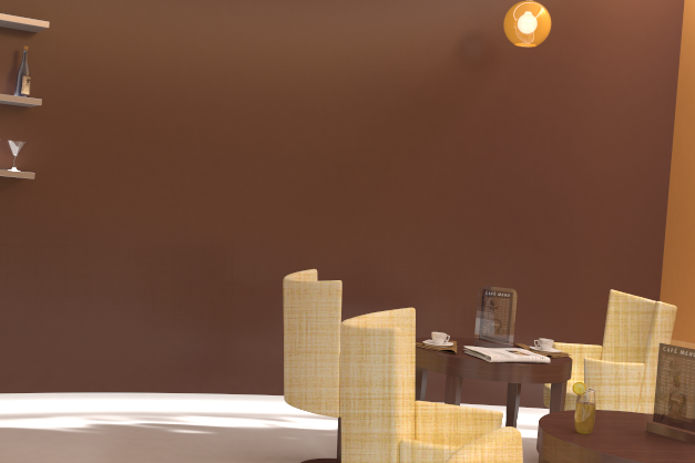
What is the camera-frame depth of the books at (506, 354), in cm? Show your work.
Edges: (465, 353), (548, 357)
Physical size across the view: about 41.9 cm
Size in the image = sqrt((548 - 465)^2 + (357 - 353)^2) = 83 px
Focal length: about 980 px
Depth = focal length * physical size / size in the image = 980 * 41.9 / 83 = 494.7 cm
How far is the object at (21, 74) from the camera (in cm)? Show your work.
Edges: (26, 46), (21, 96)
Physical size across the view: about 29.1 cm
Size in the image = sqrt((26 - 21)^2 + (96 - 46)^2) = 50 px
Depth = focal length * physical size / size in the image = 980 * 29.1 / 50 = 570.4 cm
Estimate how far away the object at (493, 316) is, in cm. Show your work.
Edges: (495, 286), (495, 343)
Physical size across the view: about 30.7 cm
Size in the image = 343 - 286 = 57 px
Depth = focal length * physical size / size in the image = 980 * 30.7 / 57 = 527.8 cm
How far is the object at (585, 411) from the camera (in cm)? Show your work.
Edges: (583, 383), (586, 434)
Physical size across the view: about 17.5 cm
Size in the image = sqrt((586 - 583)^2 + (434 - 383)^2) = 51 px
Depth = focal length * physical size / size in the image = 980 * 17.5 / 51 = 336.3 cm
